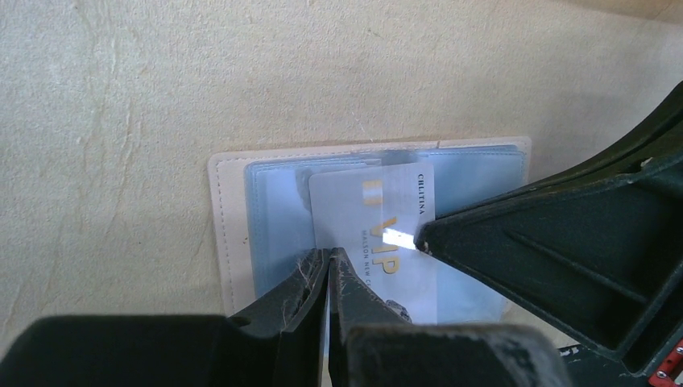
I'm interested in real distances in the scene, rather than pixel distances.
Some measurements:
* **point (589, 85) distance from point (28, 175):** 259 millimetres
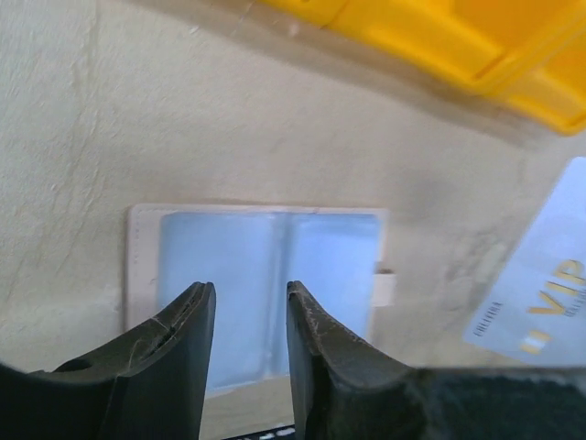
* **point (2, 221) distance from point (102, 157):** 46 millimetres
